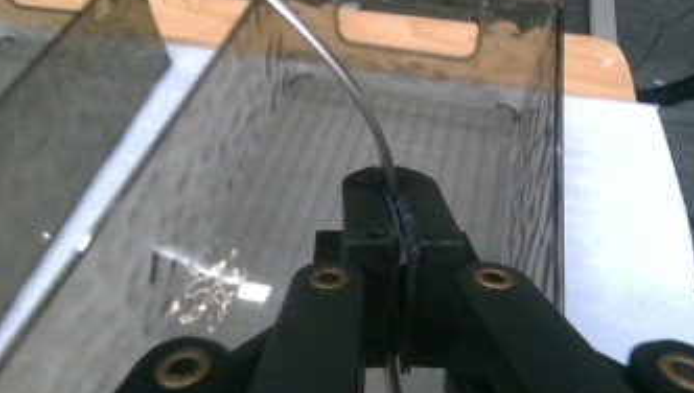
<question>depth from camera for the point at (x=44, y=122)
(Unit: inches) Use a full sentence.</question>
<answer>Seen from the camera, the point at (x=44, y=122) lies at a depth of 8.6 in.</answer>
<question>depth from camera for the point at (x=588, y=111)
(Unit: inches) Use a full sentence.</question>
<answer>Seen from the camera, the point at (x=588, y=111) lies at a depth of 11.2 in.</answer>
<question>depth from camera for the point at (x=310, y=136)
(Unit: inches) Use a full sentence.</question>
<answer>Seen from the camera, the point at (x=310, y=136) lies at a depth of 10.8 in.</answer>
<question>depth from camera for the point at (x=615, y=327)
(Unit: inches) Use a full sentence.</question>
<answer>Seen from the camera, the point at (x=615, y=327) lies at a depth of 8.2 in.</answer>
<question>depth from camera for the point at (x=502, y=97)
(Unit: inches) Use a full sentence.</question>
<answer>Seen from the camera, the point at (x=502, y=97) lies at a depth of 11.0 in.</answer>
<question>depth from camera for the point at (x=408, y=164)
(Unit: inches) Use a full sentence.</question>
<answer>Seen from the camera, the point at (x=408, y=164) lies at a depth of 10.3 in.</answer>
